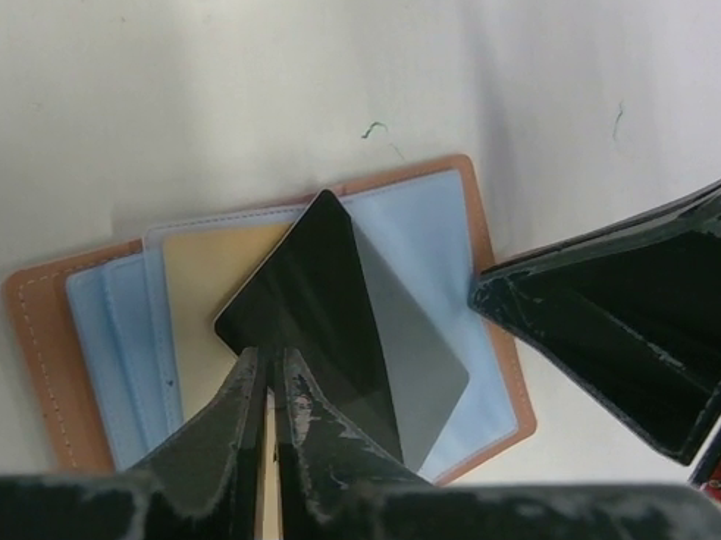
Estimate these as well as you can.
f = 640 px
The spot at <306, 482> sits 0.073 m from the camera.
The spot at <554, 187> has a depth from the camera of 0.261 m.
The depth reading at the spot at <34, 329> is 0.141 m.
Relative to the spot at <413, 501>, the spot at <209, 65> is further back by 0.139 m.
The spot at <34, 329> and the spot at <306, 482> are 0.098 m apart.
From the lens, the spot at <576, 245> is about 0.194 m away.
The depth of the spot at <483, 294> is 0.217 m.
